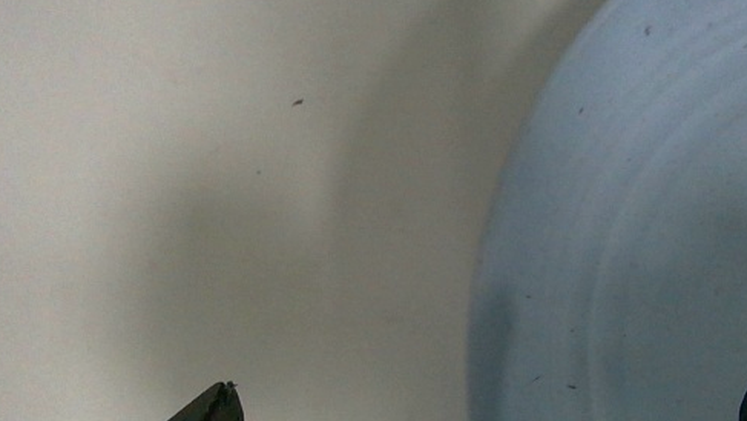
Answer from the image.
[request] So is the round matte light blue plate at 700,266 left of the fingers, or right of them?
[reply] It's right for the round matte light blue plate at 700,266.
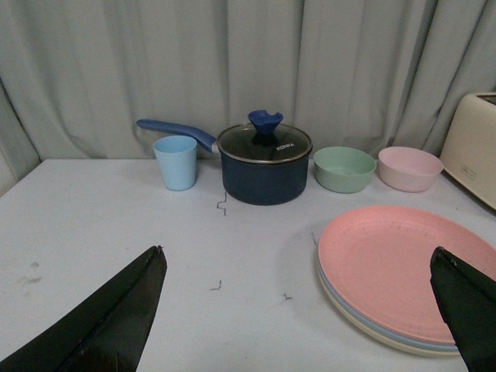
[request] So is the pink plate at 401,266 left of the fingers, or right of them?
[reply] It's right for the pink plate at 401,266.
